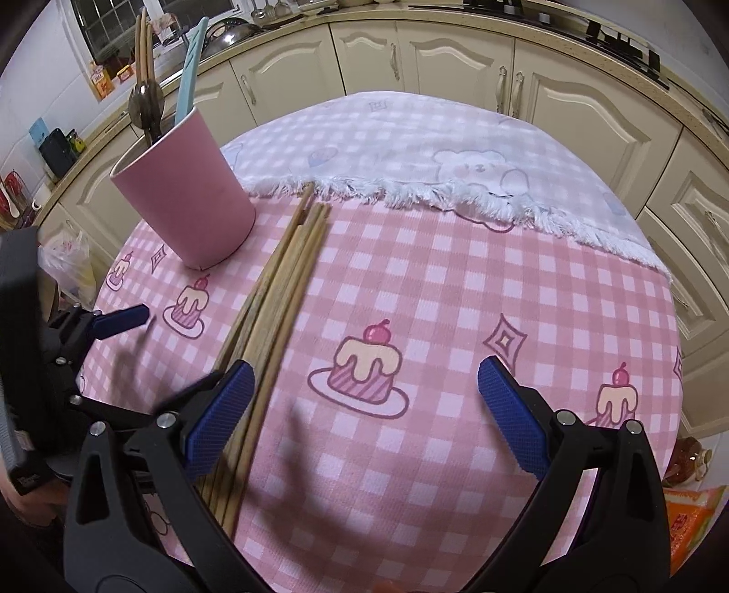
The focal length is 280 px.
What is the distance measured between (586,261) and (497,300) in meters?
0.08

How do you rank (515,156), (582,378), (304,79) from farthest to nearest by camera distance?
(304,79) → (515,156) → (582,378)

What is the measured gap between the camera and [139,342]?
178 millimetres

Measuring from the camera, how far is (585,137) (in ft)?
1.35

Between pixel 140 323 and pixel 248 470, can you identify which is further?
pixel 140 323

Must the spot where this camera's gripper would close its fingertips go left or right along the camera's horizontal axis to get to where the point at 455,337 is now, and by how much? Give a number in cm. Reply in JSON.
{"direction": "right", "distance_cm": 4.7}

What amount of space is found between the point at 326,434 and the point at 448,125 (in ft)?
0.93

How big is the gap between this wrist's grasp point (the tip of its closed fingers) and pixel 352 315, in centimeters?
3.9

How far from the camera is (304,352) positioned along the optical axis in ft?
0.51

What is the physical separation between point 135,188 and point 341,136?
0.20 m

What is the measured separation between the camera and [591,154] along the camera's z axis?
1.391ft

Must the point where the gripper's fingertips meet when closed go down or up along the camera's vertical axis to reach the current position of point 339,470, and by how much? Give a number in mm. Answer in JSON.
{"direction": "down", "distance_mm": 59}

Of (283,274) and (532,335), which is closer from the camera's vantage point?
(532,335)

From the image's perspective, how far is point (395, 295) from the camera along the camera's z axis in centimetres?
16.4

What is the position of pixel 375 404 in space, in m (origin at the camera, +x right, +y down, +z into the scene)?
(0.004, 0.063, 0.134)

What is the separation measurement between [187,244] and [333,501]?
19.6cm

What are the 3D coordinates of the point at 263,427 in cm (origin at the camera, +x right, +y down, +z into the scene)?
(-5.8, 8.2, 13.5)

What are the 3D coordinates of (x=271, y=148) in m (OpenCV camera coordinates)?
(-0.108, -0.150, 0.280)

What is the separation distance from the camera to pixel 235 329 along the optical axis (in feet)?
0.55

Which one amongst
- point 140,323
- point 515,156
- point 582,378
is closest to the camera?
point 582,378

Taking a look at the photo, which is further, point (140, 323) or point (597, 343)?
point (140, 323)

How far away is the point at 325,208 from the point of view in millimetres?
210

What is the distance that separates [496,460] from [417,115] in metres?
0.31

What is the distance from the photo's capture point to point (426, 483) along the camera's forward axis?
0.11m

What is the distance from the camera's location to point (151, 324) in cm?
18.5

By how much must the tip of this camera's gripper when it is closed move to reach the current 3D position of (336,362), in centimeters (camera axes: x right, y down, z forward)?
(-1.8, 0.8, 2.0)
